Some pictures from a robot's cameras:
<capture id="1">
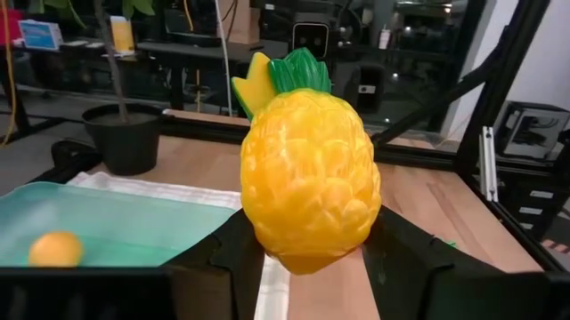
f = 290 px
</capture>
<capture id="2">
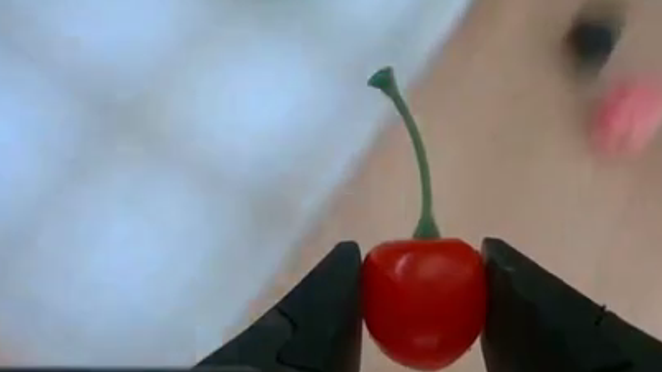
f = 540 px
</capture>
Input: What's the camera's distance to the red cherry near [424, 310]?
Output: 8.9cm
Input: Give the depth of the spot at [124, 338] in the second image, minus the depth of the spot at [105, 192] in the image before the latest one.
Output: -17.9cm
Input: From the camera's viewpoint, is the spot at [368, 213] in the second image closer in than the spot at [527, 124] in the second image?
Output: yes
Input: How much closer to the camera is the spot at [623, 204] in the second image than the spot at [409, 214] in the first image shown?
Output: 24.7cm
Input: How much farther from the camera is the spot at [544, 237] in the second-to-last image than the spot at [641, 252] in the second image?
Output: 44.2cm
